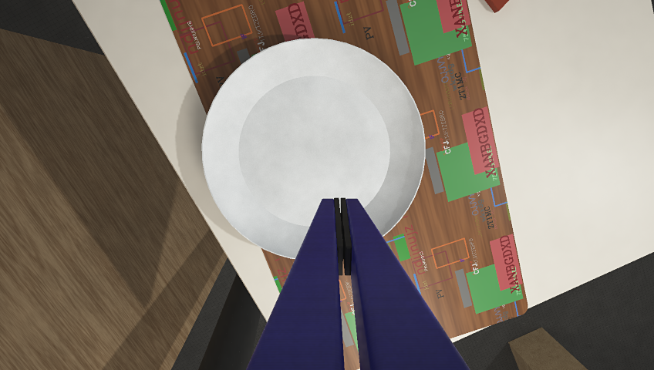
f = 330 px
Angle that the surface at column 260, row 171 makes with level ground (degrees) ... 0
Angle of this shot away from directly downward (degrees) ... 14
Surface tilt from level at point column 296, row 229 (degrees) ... 29
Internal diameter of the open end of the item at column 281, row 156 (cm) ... 24
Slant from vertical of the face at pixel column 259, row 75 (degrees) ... 58
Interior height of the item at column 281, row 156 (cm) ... 2
